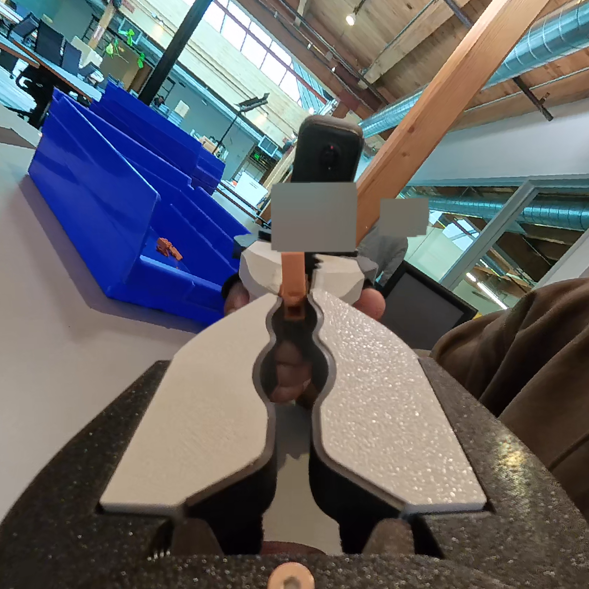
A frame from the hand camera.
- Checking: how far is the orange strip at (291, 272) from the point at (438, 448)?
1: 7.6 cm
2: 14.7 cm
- 1
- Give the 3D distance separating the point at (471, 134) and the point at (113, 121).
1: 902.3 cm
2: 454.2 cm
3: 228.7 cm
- 2
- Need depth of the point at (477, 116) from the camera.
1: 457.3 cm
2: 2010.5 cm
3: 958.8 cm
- 1
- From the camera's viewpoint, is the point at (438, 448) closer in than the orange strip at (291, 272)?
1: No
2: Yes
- 2
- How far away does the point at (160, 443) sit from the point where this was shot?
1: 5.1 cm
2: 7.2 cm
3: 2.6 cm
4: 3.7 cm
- 2
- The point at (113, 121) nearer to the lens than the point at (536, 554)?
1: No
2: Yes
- 1
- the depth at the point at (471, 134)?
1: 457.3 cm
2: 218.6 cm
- 1
